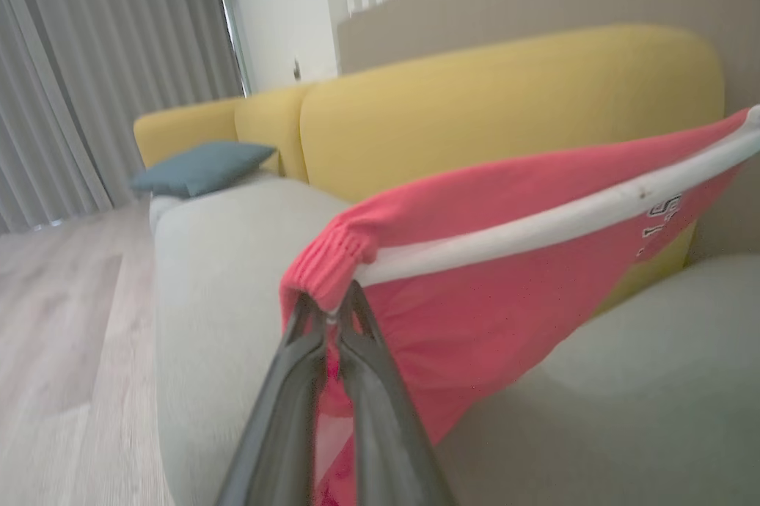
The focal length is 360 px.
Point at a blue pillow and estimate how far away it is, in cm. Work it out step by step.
Pixel: (200, 171)
Edge pixels: (135, 190), (273, 147)
Apparent span = sqrt((273 - 135)^2 + (190 - 147)^2) = 145 px
True span ≈ 61.3 cm
Distance from the camera = focal length * true span / apparent span = 360 * 61.3 / 145 = 152.2 cm
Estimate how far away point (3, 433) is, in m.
0.877
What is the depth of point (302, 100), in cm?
137.7
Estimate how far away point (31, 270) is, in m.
1.968
